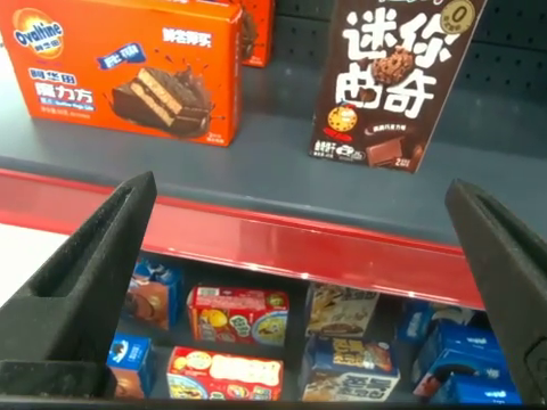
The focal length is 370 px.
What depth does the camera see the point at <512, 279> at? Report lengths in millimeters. 88 mm
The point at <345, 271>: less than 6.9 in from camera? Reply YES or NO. NO
